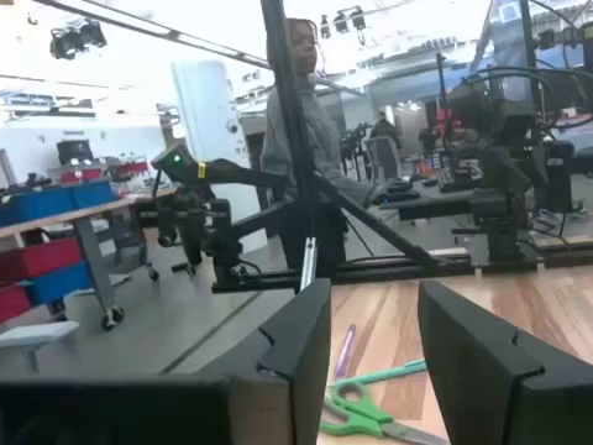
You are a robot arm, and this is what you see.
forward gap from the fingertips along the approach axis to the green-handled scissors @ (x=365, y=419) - 220 mm
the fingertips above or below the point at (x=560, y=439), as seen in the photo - above
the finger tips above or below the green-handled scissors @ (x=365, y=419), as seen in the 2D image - above
